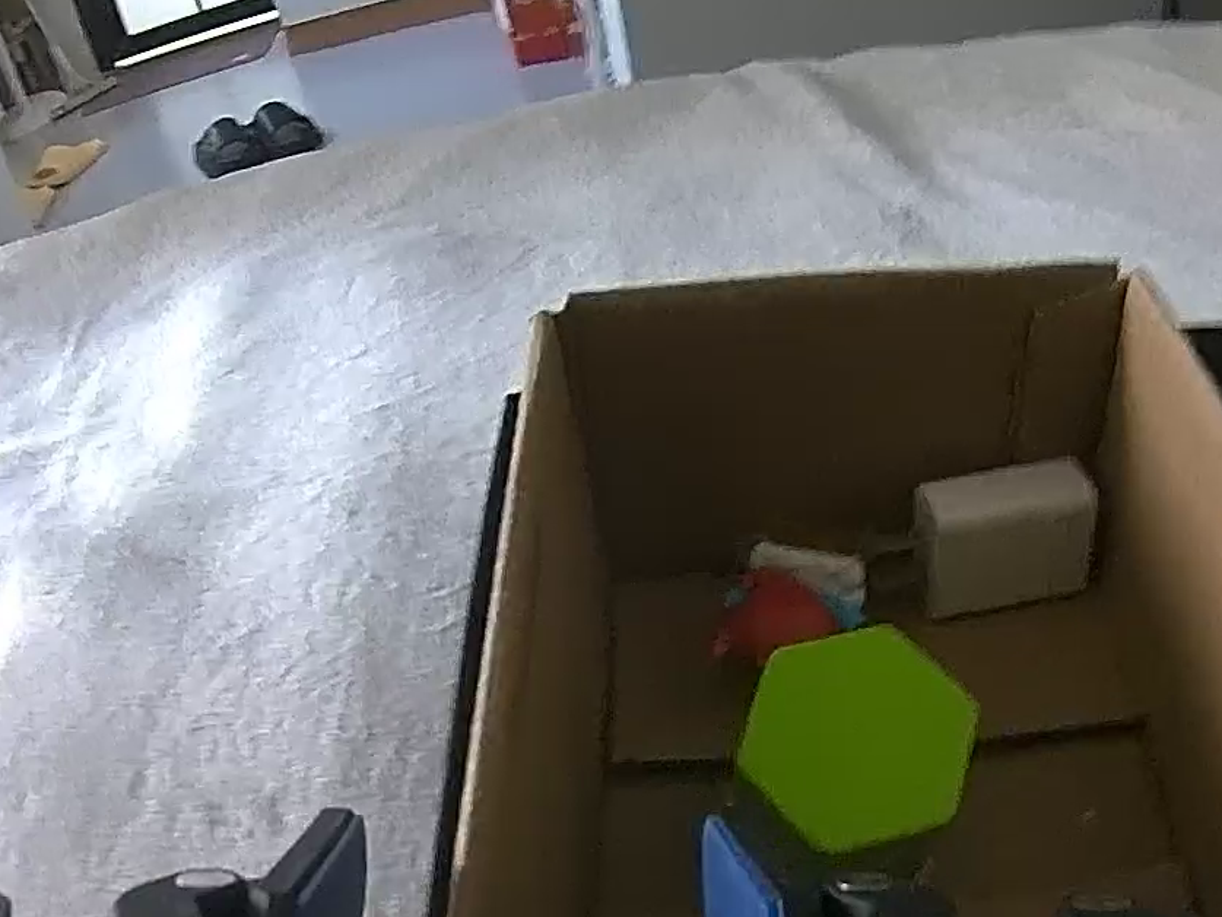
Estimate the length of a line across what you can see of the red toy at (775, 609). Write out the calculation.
Real size: about 2.8 cm
Opposite edges: (717, 635), (816, 591)
Apparent size = sqrt((816 - 717)^2 + (635 - 591)^2) = 108 px
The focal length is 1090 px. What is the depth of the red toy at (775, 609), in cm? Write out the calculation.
Distance from the camera = focal length * real size / apparent size = 1090 * 2.8 / 108 = 28.3 cm
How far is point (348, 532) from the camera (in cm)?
37.8
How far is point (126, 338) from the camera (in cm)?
55.6
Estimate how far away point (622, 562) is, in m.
0.31
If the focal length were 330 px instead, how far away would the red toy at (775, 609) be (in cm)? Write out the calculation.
Distance from the camera = focal length * real size / apparent size = 330 * 2.8 / 108 = 8.6 cm
